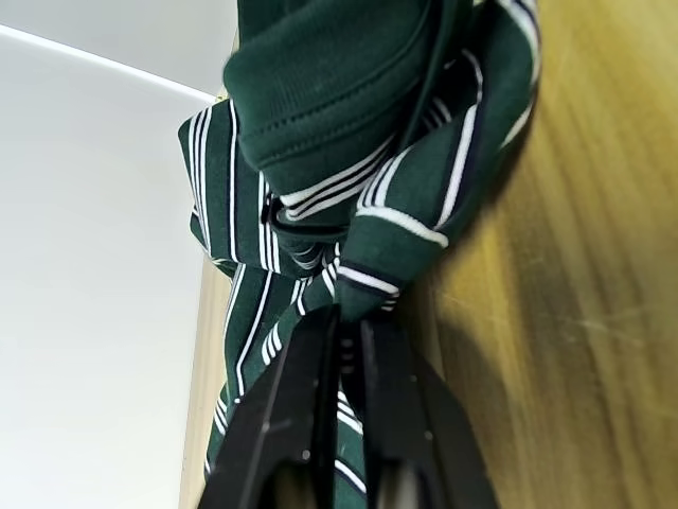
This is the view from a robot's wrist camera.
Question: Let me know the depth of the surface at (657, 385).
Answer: approximately 0.066m

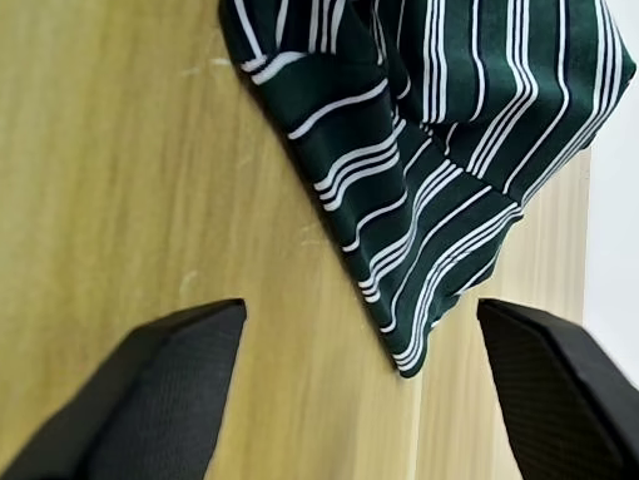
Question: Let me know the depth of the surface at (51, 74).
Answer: approximately 0.099m

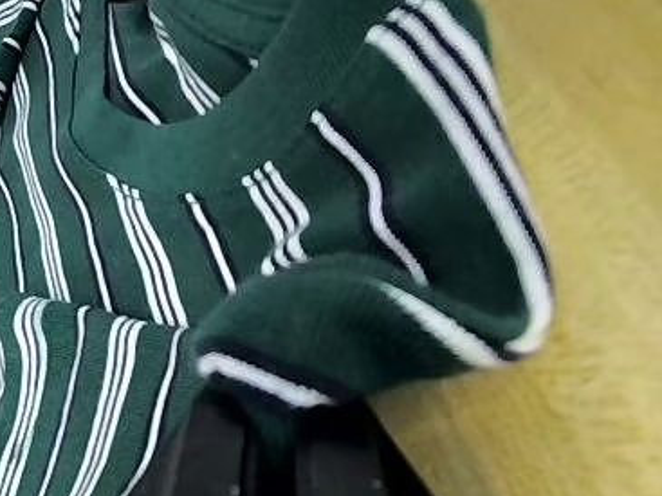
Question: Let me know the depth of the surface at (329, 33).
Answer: approximately 0.118m

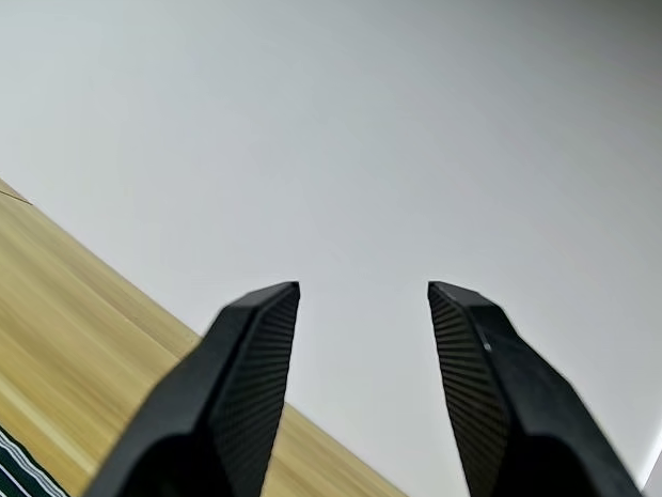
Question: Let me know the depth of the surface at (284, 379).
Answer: approximately 0.085m

